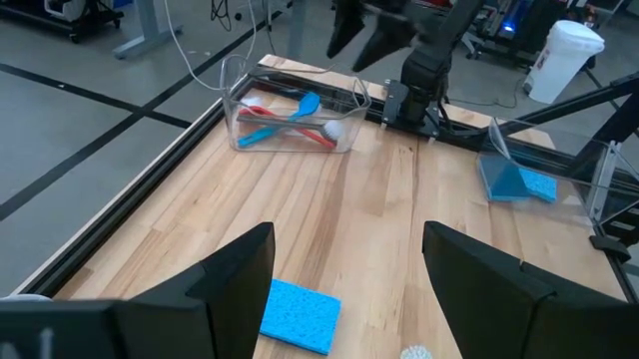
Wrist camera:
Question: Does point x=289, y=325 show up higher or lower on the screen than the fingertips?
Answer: Point x=289, y=325 is lower in the picture.

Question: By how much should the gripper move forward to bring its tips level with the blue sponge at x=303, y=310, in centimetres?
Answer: Close to 20.3cm.

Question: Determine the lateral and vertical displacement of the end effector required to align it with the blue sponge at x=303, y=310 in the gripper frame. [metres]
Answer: Move the gripper 0.033m to the left and 0.211m down.

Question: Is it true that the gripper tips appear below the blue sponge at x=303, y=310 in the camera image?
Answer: No.

